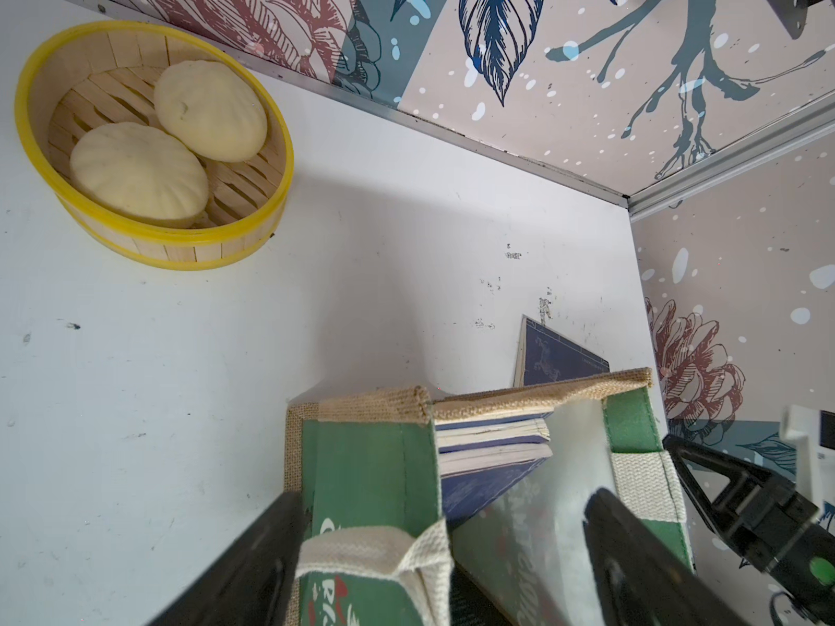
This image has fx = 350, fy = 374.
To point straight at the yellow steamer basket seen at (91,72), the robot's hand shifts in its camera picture up.
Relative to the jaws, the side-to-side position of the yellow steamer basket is 27 centimetres to the left.
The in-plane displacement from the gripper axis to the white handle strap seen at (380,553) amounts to 2 centimetres to the left and 5 centimetres down.
